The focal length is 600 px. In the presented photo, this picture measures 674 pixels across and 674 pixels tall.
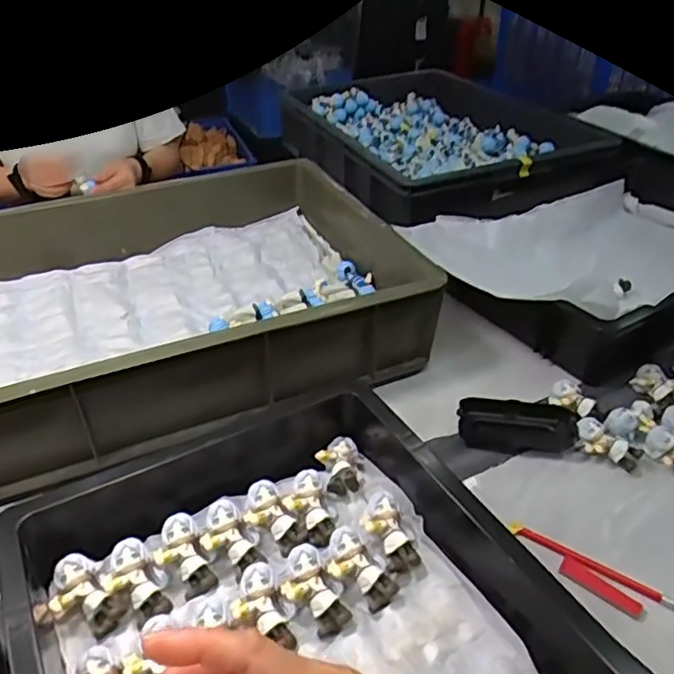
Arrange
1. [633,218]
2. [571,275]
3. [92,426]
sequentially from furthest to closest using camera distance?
[633,218], [571,275], [92,426]

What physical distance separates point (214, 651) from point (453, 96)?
113.1 cm

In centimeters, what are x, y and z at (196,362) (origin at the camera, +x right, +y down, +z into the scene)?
(-13.3, 2.4, 57.3)

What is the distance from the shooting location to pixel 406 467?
531mm

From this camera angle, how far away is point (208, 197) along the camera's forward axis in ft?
2.856

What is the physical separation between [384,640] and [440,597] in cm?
5.0

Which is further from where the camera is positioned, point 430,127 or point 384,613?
point 430,127

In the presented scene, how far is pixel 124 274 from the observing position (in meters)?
0.793

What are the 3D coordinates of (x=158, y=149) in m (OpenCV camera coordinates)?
(-0.347, -0.366, 1.178)

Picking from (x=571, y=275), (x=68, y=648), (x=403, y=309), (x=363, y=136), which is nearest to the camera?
(x=68, y=648)

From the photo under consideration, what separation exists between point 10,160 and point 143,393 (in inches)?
29.76

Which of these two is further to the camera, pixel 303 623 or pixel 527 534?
pixel 527 534

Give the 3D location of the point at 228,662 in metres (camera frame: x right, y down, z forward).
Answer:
(-0.043, 0.127, 0.237)

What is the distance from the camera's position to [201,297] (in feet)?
2.468

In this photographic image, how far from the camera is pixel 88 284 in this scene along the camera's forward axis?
77.3 centimetres

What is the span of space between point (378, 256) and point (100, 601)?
47.4 cm

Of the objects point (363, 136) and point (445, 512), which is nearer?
point (445, 512)

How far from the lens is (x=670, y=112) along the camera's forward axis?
114.4cm

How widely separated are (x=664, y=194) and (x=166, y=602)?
2.594ft

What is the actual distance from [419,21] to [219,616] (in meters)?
2.726

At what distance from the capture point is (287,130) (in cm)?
116.7

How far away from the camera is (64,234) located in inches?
32.30

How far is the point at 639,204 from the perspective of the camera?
0.830 metres
